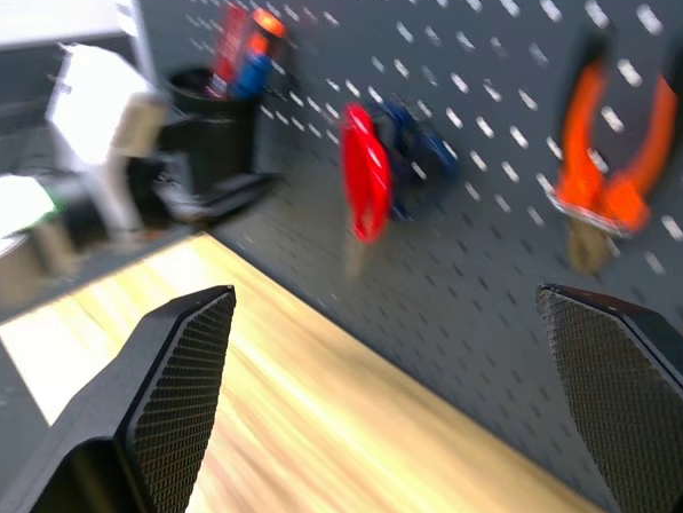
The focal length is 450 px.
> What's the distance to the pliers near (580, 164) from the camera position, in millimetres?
217 millimetres from the camera.
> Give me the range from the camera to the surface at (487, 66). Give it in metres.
Depth: 0.252 metres.
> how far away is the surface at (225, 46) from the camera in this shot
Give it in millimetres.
Looks like 420 millimetres.
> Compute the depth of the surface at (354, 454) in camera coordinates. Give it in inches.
The camera is 15.6 inches from the surface at (354, 454).
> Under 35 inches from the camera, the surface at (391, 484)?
yes
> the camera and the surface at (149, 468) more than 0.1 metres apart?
no
